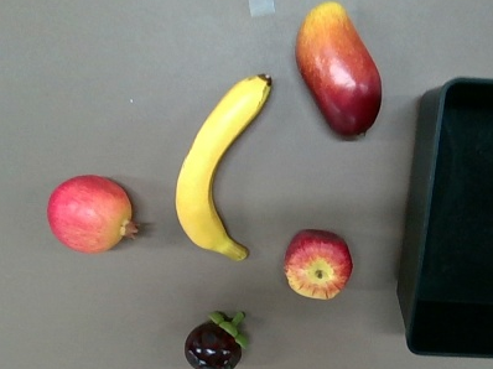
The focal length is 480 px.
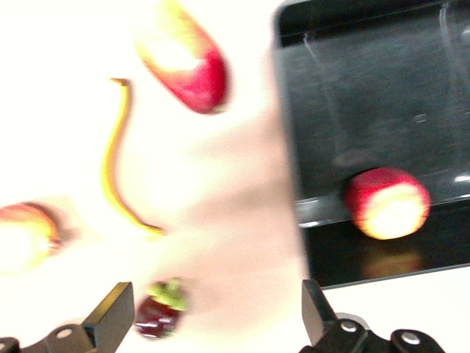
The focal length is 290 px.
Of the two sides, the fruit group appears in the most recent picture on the left.
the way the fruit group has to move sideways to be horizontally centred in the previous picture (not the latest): left.
